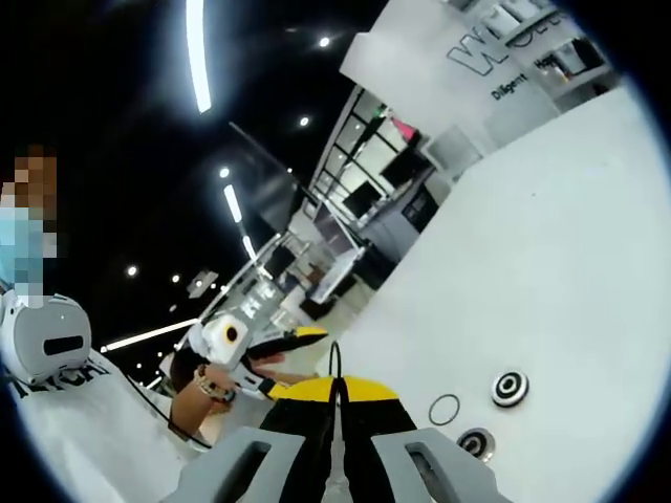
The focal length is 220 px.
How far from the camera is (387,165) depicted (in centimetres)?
330.9

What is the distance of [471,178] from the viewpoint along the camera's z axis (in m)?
0.780

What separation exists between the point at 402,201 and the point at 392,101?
1229 millimetres

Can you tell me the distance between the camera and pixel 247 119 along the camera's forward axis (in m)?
2.256

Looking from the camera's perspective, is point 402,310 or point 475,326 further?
point 402,310

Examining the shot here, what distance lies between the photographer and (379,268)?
9.038 feet

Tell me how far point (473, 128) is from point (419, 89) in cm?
69.7

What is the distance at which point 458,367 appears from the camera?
0.246 meters

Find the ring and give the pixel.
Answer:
(336, 370)

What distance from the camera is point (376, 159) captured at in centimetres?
361.0

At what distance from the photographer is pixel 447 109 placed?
167.4cm

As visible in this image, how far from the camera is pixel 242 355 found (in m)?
0.295

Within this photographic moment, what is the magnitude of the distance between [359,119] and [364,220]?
6.265 ft

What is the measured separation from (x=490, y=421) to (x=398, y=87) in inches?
107.22

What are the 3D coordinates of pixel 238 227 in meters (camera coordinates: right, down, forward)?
(-2.036, -0.807, 4.161)

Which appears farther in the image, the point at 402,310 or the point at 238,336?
the point at 402,310

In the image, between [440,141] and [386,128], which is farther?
[386,128]

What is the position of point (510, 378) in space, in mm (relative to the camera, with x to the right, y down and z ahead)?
(174, 113, 152)
